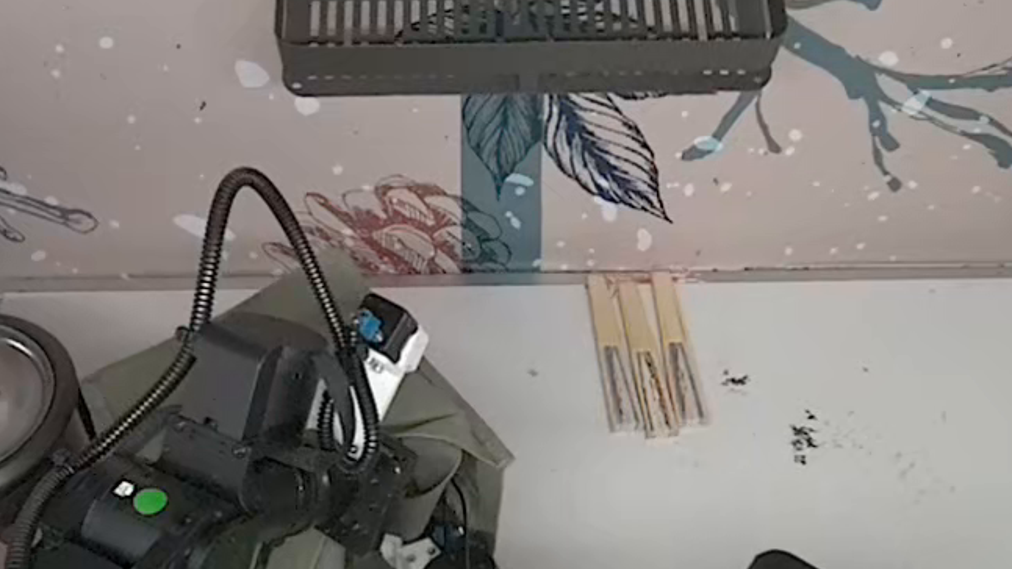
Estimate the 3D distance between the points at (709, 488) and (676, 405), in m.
0.092
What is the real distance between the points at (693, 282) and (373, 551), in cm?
67.0
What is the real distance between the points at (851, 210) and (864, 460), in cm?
29.6
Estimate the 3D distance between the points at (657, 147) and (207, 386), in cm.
71.5
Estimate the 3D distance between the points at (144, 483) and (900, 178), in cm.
92.8
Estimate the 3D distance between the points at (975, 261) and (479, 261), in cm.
55.3
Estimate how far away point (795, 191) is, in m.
1.198
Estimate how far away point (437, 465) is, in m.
0.756
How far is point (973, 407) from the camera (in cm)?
112.0
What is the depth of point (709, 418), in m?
1.115
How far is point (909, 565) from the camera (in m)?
1.010
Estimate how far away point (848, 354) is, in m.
1.169
